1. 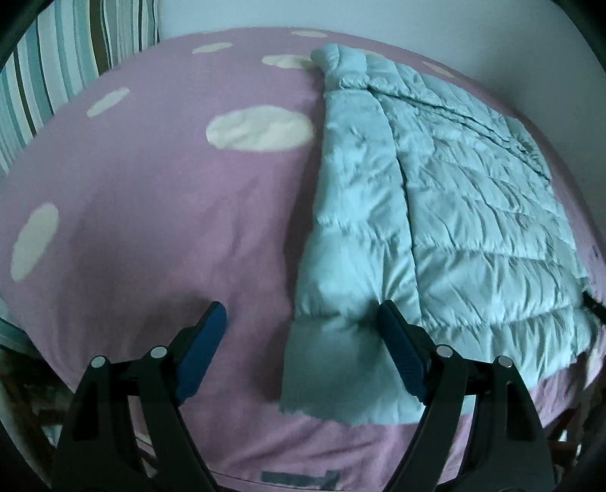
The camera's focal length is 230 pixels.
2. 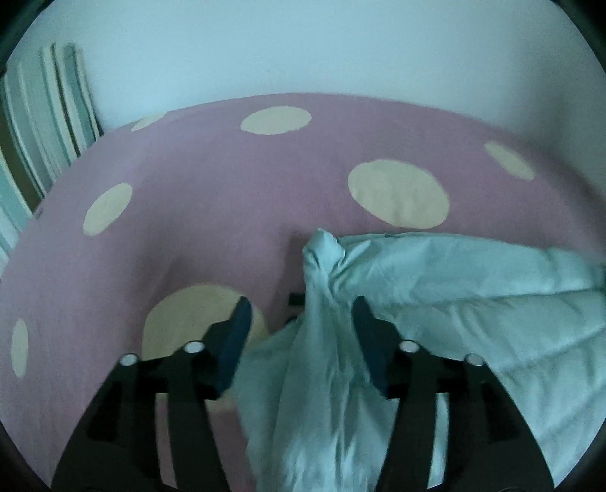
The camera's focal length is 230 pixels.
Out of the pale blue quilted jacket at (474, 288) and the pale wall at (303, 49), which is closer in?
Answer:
The pale blue quilted jacket
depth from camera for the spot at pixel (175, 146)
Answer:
29.1 cm
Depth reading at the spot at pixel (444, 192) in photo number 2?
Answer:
20.6 cm
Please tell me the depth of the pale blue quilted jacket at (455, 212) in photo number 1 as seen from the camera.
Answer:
14.0 cm
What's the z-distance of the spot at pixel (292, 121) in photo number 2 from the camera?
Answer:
29.8 cm
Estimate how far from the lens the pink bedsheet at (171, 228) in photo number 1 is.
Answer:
14.9 cm
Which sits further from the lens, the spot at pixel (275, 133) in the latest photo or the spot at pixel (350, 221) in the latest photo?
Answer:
The spot at pixel (275, 133) in the latest photo
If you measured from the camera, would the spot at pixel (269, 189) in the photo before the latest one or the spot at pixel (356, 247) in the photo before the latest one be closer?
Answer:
The spot at pixel (356, 247) in the photo before the latest one
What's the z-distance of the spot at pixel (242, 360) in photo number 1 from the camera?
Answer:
11.4 cm
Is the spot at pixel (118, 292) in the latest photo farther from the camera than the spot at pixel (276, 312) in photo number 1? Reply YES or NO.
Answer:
YES
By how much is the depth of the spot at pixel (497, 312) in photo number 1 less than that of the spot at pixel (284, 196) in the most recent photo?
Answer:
10.8 cm
